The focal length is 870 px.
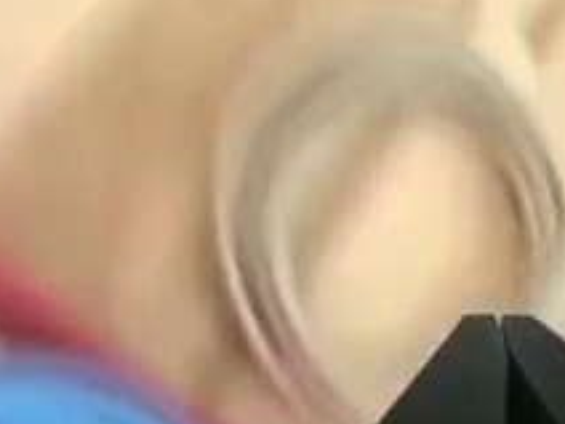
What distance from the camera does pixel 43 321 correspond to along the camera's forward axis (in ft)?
0.91

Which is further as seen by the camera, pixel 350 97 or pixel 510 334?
pixel 350 97

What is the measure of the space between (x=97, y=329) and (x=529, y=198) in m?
0.18

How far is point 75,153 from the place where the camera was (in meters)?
0.28

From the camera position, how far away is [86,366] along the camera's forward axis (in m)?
0.28

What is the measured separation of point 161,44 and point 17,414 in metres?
0.12

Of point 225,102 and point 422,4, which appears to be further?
point 422,4

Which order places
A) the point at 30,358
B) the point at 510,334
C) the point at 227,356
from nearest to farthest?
the point at 510,334 → the point at 30,358 → the point at 227,356

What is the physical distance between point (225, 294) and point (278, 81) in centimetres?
7.6

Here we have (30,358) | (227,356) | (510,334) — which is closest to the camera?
(510,334)

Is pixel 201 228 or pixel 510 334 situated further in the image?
pixel 201 228

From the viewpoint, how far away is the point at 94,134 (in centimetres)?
28.2

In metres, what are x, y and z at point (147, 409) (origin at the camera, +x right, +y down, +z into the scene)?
(-0.042, 0.063, 0.287)

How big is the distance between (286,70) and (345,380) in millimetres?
114

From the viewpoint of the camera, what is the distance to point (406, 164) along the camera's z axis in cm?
32.7

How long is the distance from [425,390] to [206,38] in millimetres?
229

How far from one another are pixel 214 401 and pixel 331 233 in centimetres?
7.1

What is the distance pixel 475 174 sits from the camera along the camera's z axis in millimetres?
339

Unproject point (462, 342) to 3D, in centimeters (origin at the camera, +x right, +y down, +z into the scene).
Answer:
(2.0, 1.5, 9.4)

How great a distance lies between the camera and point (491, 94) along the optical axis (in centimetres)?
34.1

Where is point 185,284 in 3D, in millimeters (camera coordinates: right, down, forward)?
(-31, 24, 295)

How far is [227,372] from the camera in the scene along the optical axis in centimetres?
30.2

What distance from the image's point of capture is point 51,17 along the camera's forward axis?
10.87 inches
